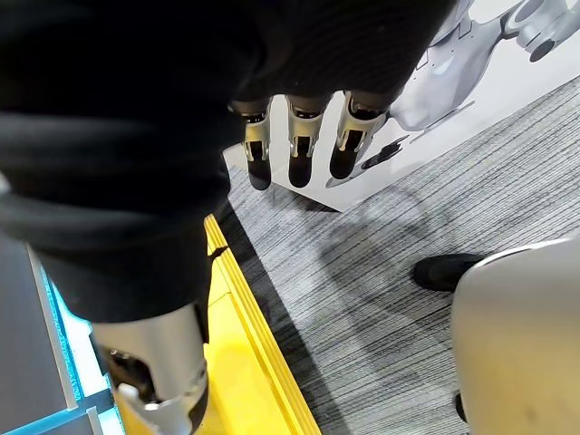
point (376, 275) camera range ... 56.0 cm
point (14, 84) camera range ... 3.8 cm
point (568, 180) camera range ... 42.6 cm
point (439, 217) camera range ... 51.0 cm
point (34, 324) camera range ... 83.7 cm
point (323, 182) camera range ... 42.3 cm
